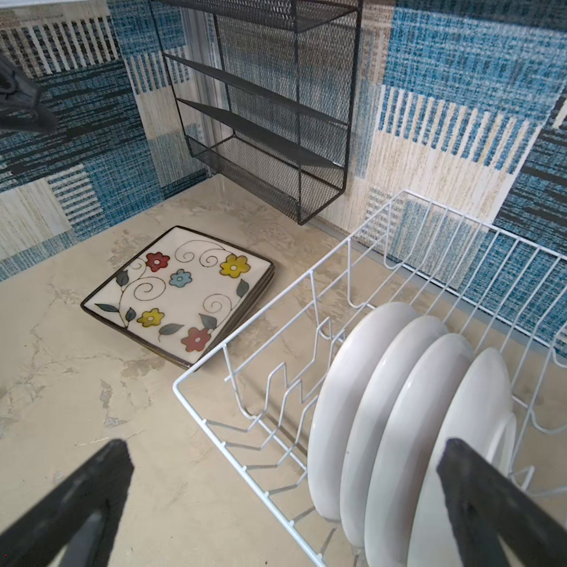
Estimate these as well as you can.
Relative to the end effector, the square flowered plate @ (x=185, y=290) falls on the left.
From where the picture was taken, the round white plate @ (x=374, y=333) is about 10.2 inches away.
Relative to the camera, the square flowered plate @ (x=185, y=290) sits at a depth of 19.7 inches.
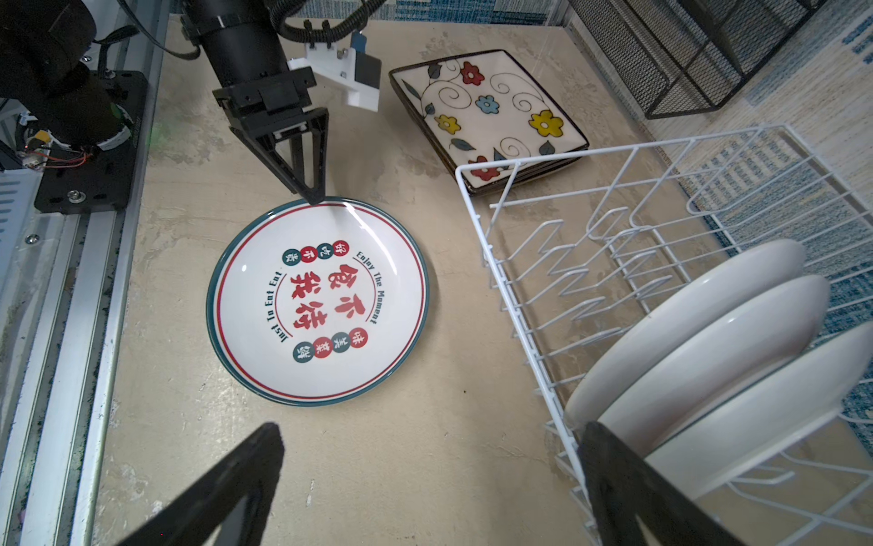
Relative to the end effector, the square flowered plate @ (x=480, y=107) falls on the right.
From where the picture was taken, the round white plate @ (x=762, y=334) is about 6.5 inches away.
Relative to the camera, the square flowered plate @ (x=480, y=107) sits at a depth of 17.1 inches.
